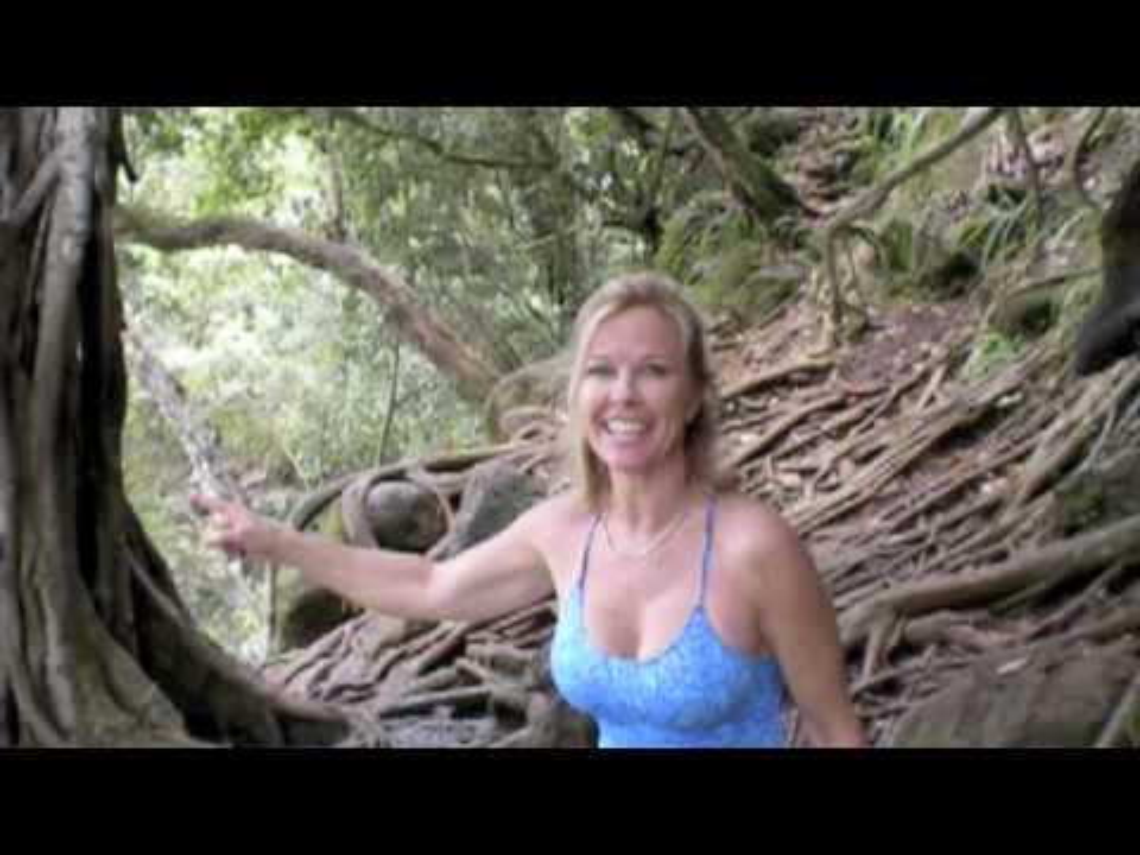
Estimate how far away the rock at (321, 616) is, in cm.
566.0
